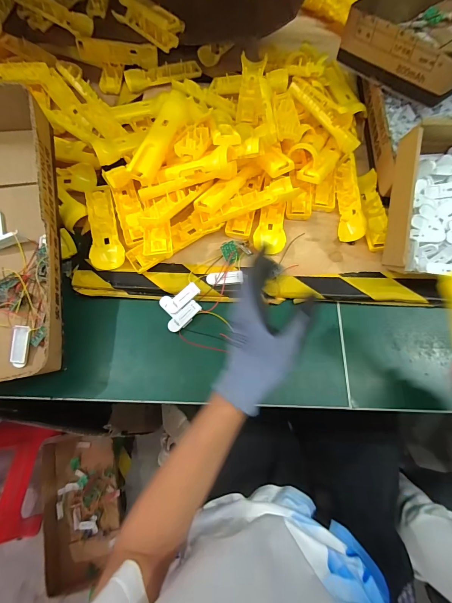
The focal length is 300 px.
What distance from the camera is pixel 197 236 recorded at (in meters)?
0.495

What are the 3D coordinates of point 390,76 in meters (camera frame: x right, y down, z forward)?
(0.283, -0.388, 0.518)

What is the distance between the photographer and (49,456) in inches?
39.87

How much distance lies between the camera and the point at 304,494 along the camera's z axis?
1.555 feet

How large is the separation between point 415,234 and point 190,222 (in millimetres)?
346

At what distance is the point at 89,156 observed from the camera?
1.774 ft

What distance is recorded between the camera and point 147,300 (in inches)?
18.89

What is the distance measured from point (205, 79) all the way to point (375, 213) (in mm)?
491

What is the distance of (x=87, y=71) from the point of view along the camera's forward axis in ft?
2.400

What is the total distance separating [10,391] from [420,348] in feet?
1.931

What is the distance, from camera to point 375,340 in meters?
0.465

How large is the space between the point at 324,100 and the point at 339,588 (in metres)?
0.739

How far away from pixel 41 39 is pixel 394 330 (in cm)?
93.6

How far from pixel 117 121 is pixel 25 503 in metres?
1.174

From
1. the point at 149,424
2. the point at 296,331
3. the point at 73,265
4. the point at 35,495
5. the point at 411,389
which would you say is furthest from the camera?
the point at 35,495

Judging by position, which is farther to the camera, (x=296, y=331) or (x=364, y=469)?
(x=364, y=469)

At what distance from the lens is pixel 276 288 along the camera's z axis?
1.545ft

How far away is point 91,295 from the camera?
1.550 feet

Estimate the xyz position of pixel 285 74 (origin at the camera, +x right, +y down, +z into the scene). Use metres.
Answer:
(0.119, -0.456, 0.603)

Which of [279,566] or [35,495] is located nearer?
[279,566]

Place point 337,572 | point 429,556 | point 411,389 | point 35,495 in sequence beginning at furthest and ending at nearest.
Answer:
point 35,495, point 429,556, point 411,389, point 337,572

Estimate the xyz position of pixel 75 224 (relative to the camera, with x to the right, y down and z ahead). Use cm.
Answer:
(-25.7, -13.1, 51.2)

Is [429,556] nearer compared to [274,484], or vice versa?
[274,484]
